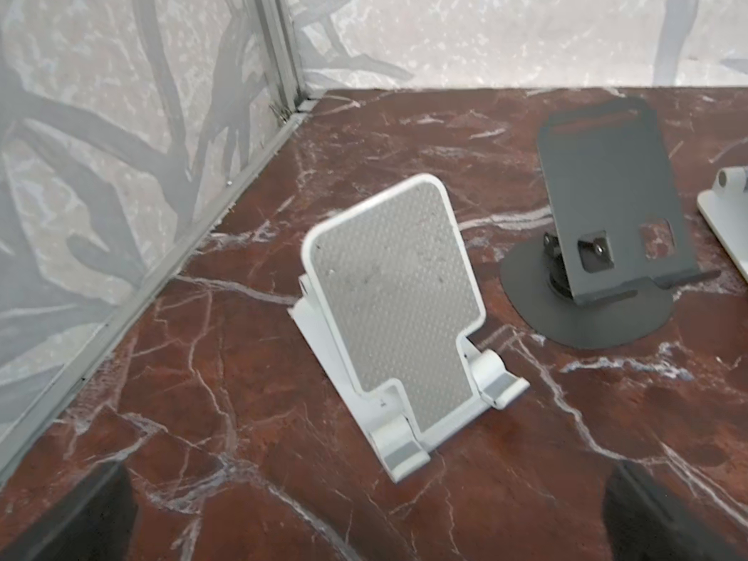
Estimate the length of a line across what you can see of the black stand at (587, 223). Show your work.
Physical size ≈ 11.2 cm
Endpoints: (548, 120), (632, 339)
Size in the image = sqrt((632 - 548)^2 + (339 - 120)^2) = 235 px
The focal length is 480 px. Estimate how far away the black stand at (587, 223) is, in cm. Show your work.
Distance = focal length * physical size / size in the image = 480 * 11.2 / 235 = 22.9 cm
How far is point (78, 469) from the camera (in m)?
0.229
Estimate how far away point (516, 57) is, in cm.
48.6
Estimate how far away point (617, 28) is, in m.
0.442
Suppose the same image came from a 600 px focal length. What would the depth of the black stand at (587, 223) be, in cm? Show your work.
Distance = focal length * physical size / size in the image = 600 * 11.2 / 235 = 28.6 cm
